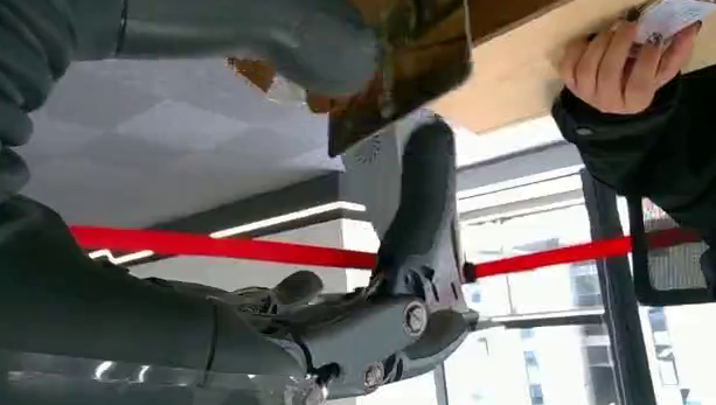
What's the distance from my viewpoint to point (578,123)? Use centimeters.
52.0 cm.
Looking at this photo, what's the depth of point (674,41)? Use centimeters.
Estimated at 41.7 cm.
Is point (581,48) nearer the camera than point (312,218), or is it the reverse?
That would be point (581,48).
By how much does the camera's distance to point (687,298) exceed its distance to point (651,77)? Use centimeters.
Approximately 51.3 cm.
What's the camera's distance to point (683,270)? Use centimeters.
The camera is 92.8 cm from point (683,270).
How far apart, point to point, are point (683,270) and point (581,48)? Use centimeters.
Just about 69.4 cm.
